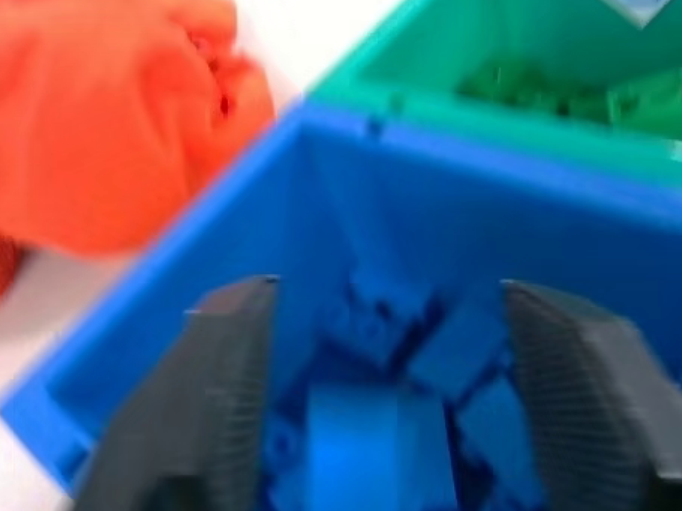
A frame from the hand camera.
**Question:** How far into the scene is pixel 577,167, counting from the camera?
**Answer:** 14.0 centimeters

**Question:** How far into the scene is pixel 75,72, counting from the camera?
**Answer:** 23.7 centimeters

**Question:** How far into the scene is pixel 222,343, counting from the camera?
**Answer:** 7.3 centimeters

**Question:** How far into the scene is pixel 444,20, counting from the camera?
**Answer:** 23.6 centimeters

**Question:** How far into the scene is pixel 201,36, counting from the camera?
**Answer:** 32.9 centimeters

